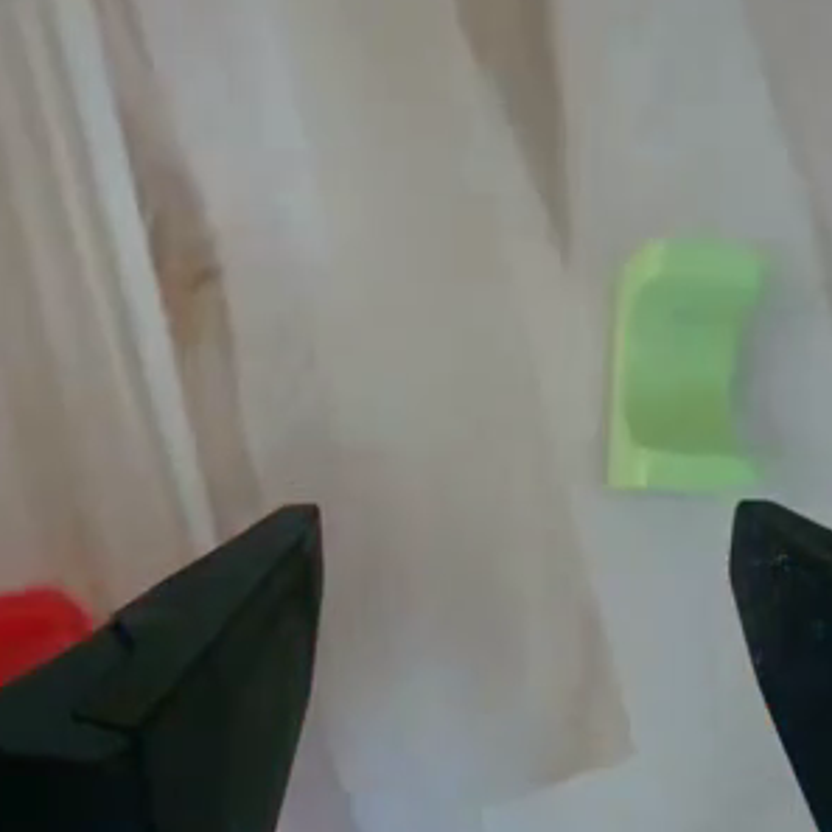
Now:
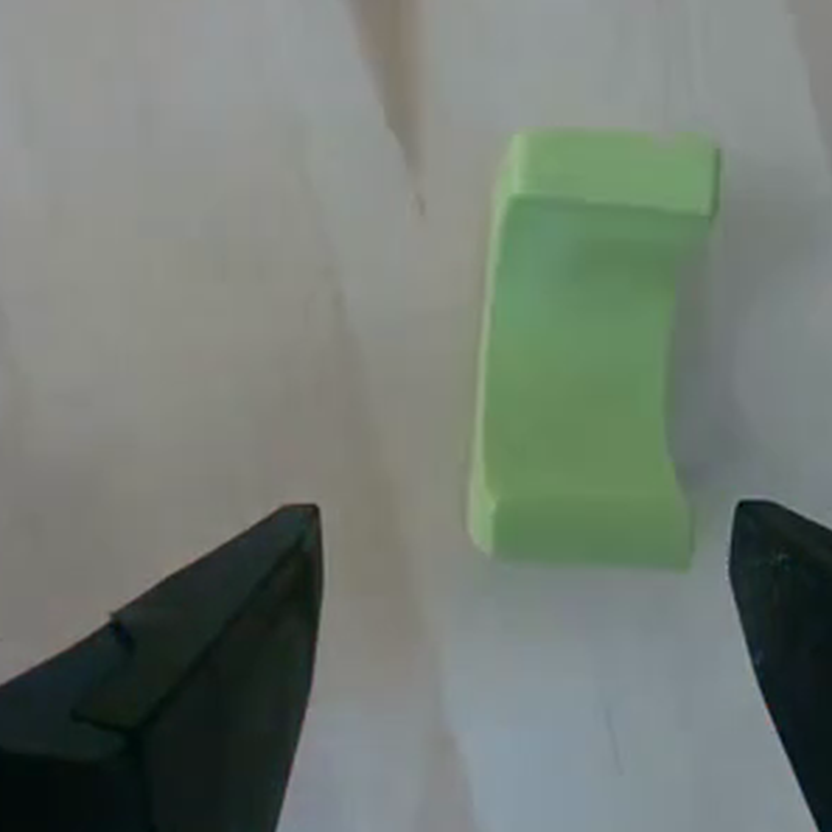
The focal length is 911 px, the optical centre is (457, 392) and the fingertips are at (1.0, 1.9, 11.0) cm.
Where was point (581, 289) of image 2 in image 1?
[685, 333]
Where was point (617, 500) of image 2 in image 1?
[715, 457]
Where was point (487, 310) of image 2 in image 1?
[619, 346]
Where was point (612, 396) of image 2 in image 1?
[702, 398]
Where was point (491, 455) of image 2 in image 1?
[634, 433]
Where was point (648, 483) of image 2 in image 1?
[727, 452]
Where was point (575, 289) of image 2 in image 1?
[682, 333]
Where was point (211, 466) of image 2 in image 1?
[451, 448]
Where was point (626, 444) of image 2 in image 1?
[715, 426]
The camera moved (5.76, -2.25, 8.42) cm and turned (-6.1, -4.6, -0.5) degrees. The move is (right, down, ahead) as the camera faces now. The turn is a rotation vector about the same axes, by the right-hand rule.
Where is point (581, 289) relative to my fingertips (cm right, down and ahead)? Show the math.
Match in image 1: (685, 333)
Lens distortion: small
With the camera's turn undone = (685, 333) rotated by (6.1, 4.6, 0.5) degrees = (769, 234)
Disparity in x = 769 - 581 = 188 px
Pixels from centre = 769 - 457 = 312 px
Depth = (focal length * move right - pixels from centre * move ahead) / disparity = (911 * 5.76 - 312 * 8.42) / 188 = (5247.36 - 2627.04) / 188 = 2620.32 / 188 = 13.9 cm
Right of the camera = (x - centre x) * depth / focal length = (581 - 457) * 13.9 / 911 = 1.9 cm
Down from the camera = (y - centre y) * depth / focal length = (289 - 392) * 13.9 / 911 = -1.6 cm
Offset = (right, down, depth) - fingertips = (1.9, -1.6, 13.9) - (1.0, 1.9, 11.0) = (0.9, -3.5, 2.9) cm
Is that point where the fingertips would close? no
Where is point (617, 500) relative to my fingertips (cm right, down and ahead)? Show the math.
Match in image 1: (715, 457)
Lens distortion: small
With the camera's turn undone = (715, 457) rotated by (6.1, 4.6, 0.5) degrees = (795, 363)
Disparity in x = 795 - 617 = 178 px
Pixels from centre = 795 - 457 = 338 px
Depth = (focal length * move right - pixels from centre * move ahead) / disparity = (911 * 5.76 - 338 * 8.42) / 178 = (5247.36 - 2845.96) / 178 = 2401.4 / 178 = 13.5 cm
Right of the camera = (x - centre x) * depth / focal length = (617 - 457) * 13.5 / 911 = 2.4 cm
Down from the camera = (y - centre y) * depth / focal length = (500 - 392) * 13.5 / 911 = 1.6 cm
Offset = (right, down, depth) - fingertips = (2.4, 1.6, 13.5) - (1.0, 1.9, 11.0) = (1.4, -0.3, 2.5) cm
Is that point where the fingertips would close? no
